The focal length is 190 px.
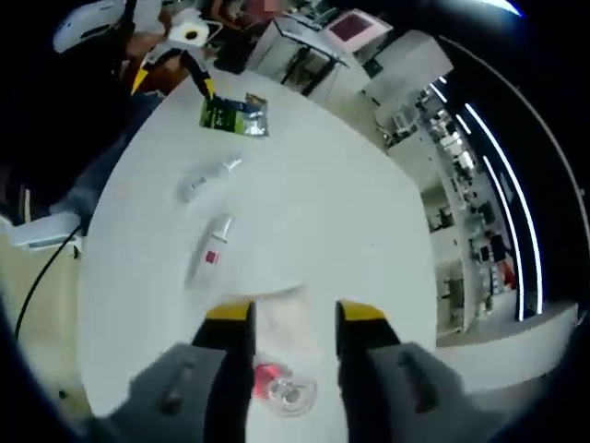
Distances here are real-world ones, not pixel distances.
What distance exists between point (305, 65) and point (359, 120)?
1.423m

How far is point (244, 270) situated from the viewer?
28.7 centimetres

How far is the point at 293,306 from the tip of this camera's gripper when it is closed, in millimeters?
206

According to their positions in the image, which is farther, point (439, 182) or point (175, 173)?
point (439, 182)

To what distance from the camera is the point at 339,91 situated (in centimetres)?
180.0

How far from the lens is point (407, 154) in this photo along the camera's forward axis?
2.482 metres

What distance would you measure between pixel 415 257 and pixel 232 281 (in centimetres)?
67.6

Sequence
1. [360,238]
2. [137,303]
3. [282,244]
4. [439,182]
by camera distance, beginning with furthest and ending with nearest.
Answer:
1. [439,182]
2. [360,238]
3. [282,244]
4. [137,303]

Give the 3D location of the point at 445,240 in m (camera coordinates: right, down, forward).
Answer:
(1.781, 0.248, 1.754)

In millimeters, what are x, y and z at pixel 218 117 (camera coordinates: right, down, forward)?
(-161, -218, 354)

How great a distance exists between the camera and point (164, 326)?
0.190 meters

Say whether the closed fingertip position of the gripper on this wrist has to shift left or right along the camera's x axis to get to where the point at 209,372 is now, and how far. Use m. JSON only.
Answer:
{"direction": "left", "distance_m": 0.039}

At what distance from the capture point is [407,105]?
100.09 inches

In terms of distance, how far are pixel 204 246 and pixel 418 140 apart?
314.7 centimetres

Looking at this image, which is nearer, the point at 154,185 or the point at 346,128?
the point at 154,185

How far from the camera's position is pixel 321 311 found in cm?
33.6

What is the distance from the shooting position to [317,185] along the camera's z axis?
0.447 m

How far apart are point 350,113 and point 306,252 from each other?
9.708 ft

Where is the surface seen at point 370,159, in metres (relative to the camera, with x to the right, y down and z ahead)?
(0.291, -0.230, 0.678)

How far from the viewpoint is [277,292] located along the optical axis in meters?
0.304

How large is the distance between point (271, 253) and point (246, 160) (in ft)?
0.608

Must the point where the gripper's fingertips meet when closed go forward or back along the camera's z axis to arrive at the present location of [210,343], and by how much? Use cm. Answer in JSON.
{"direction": "back", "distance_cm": 6.4}

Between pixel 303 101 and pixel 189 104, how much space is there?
1.271 feet

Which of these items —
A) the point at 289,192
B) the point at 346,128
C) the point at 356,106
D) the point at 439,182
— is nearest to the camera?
the point at 289,192

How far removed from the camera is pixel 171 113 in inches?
11.56

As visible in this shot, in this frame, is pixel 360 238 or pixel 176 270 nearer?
pixel 176 270

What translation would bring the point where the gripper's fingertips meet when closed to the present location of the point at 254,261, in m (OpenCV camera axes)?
(-0.074, 0.013, 0.174)
